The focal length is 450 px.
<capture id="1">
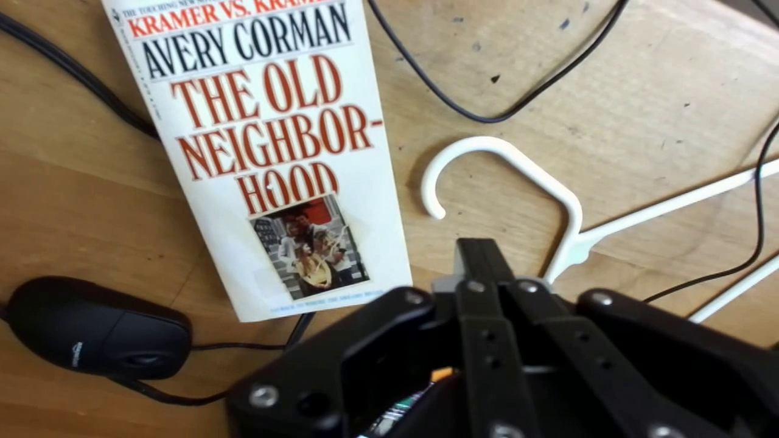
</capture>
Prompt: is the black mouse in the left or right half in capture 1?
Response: left

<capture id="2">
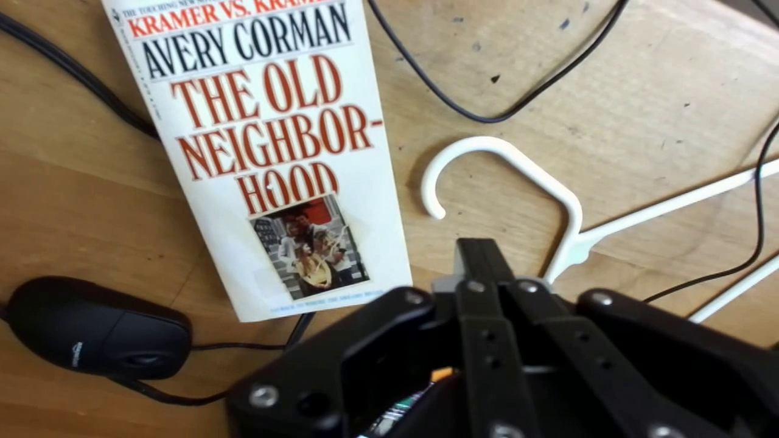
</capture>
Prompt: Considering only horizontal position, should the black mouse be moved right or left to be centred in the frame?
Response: right

